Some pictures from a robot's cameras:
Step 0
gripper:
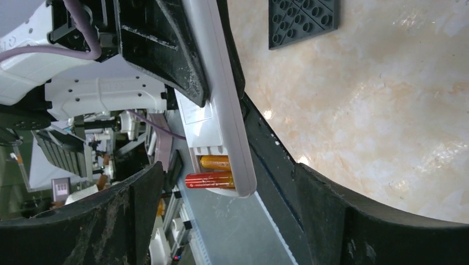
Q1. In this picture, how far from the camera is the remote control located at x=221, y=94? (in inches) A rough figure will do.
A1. ~5 inches

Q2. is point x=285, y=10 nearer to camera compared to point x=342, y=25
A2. No

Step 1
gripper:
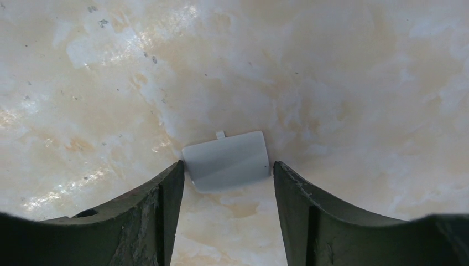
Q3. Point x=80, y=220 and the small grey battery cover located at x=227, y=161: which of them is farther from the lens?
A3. The small grey battery cover located at x=227, y=161

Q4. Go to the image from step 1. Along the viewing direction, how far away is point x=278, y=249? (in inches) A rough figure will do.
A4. ~7 inches

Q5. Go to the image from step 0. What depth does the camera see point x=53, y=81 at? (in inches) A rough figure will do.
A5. ~16 inches

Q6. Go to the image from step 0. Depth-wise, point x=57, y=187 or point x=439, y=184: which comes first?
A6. Point x=439, y=184

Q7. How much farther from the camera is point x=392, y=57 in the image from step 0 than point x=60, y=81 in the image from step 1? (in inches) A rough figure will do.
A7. 5 inches

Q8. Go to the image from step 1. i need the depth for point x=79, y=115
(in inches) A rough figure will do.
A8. ~5 inches

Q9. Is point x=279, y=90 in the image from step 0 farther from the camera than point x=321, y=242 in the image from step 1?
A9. Yes

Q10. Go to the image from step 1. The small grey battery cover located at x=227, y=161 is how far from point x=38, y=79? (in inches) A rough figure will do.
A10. ~4 inches

